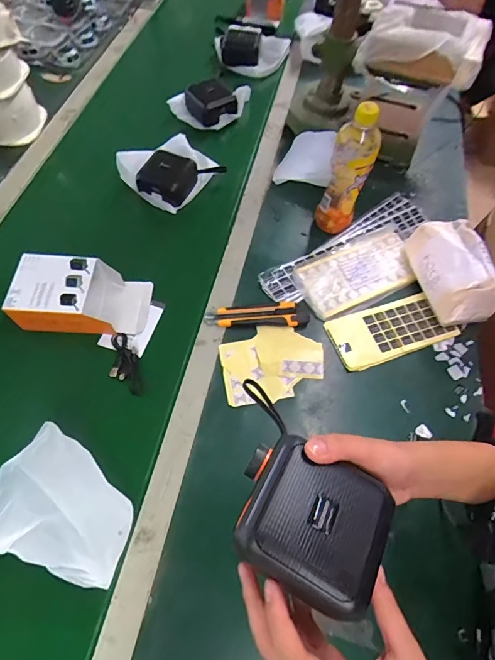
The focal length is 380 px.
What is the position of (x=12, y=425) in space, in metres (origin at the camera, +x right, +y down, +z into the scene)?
(-0.504, 0.205, 0.812)

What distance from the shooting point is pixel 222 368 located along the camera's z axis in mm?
559

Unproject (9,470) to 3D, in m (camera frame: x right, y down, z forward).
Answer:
(-0.261, 0.154, 0.415)

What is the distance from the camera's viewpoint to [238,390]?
0.540 meters

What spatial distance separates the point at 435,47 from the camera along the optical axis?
1.954ft

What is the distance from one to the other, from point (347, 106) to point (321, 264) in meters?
0.410

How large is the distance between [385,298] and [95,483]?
1.641ft

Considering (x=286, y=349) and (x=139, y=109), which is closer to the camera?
(x=286, y=349)

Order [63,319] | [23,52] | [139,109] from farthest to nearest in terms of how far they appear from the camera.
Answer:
[139,109]
[23,52]
[63,319]

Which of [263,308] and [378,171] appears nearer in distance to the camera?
[263,308]

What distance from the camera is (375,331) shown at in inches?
23.49

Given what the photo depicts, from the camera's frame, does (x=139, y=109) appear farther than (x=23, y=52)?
Yes

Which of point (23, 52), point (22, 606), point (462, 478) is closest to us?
point (462, 478)

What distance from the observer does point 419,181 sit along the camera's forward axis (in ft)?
2.566

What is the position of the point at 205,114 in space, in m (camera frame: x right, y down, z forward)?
(-0.088, -0.453, 0.799)

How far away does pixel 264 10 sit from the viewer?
101.2 cm

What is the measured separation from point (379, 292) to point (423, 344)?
0.107m

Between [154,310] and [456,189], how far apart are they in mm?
678

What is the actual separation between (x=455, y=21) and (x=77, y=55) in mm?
800

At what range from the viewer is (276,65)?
35.44 inches

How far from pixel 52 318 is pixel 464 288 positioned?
23.45 inches

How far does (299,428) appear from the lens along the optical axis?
1.725ft

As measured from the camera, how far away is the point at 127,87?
45.91 inches
